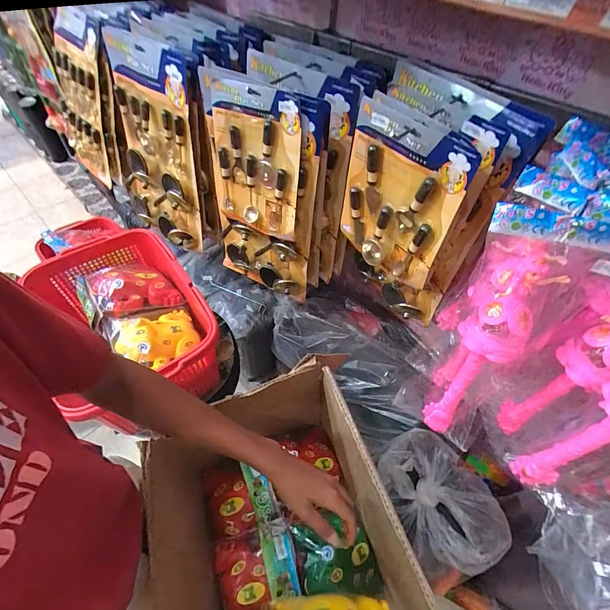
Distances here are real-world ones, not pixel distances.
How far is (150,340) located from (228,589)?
1.469 ft

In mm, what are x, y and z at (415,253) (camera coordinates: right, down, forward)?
(184, -85, 550)

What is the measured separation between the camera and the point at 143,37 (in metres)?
0.710

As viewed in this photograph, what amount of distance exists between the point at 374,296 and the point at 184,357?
75.1 cm

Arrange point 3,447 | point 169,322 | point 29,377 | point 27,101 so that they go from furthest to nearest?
point 27,101 → point 169,322 → point 29,377 → point 3,447

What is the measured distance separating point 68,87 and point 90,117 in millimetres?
136

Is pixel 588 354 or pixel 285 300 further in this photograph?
pixel 285 300

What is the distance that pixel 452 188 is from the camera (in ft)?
1.465

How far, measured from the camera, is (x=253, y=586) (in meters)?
0.555

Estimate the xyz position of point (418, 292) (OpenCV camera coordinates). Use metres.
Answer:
(0.262, -0.030, 0.761)

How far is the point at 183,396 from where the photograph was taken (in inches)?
16.41

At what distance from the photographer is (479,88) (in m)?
0.530

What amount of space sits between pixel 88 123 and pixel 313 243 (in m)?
0.770

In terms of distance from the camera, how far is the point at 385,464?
718mm

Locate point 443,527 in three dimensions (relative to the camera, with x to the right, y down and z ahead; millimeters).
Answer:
(276, 443, 657)

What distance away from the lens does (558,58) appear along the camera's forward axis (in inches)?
18.90

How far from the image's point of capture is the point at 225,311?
1119 mm

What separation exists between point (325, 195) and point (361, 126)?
215 millimetres

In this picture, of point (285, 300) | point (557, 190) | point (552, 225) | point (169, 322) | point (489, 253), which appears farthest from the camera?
point (285, 300)

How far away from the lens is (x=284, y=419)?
2.188 ft

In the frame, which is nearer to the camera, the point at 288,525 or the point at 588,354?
the point at 588,354

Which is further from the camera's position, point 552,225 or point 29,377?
point 552,225

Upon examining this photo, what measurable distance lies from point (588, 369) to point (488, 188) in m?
0.283
